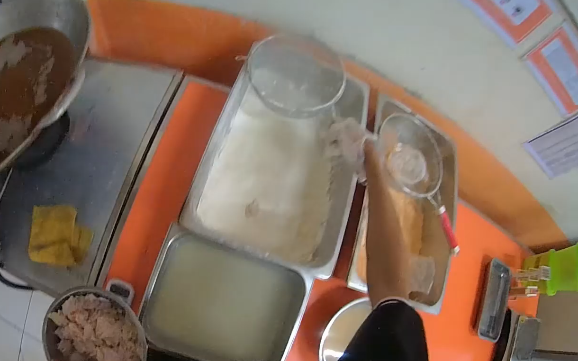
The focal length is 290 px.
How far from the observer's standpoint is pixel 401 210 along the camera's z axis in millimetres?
865

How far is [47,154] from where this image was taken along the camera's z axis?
556 mm

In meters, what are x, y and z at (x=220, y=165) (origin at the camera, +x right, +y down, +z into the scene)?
(-0.165, -0.037, 0.695)

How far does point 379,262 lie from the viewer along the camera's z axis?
41.9 centimetres

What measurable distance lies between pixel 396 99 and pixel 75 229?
3.063 ft

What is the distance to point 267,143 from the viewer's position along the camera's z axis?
0.746 m

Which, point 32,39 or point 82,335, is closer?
point 82,335

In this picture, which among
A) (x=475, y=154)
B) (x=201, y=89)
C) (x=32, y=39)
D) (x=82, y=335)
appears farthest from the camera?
(x=475, y=154)

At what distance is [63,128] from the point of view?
0.595 m

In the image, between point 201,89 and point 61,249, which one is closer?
point 61,249

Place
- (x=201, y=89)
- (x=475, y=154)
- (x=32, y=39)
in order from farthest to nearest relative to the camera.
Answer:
1. (x=475, y=154)
2. (x=201, y=89)
3. (x=32, y=39)

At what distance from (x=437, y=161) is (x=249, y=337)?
2.252ft

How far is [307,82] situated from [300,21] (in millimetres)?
198

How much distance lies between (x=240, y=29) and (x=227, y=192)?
489 millimetres

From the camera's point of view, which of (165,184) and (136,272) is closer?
(136,272)

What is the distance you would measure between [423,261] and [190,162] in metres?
0.645

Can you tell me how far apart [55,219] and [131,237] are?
0.209m

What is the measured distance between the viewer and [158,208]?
626mm

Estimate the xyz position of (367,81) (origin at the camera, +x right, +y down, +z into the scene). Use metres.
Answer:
(0.245, -0.297, 0.820)

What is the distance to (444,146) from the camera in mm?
821

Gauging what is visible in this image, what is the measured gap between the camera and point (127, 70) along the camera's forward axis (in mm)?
721

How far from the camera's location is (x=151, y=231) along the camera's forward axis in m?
0.603

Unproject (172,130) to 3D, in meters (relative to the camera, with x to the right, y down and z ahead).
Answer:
(-0.294, -0.136, 0.702)
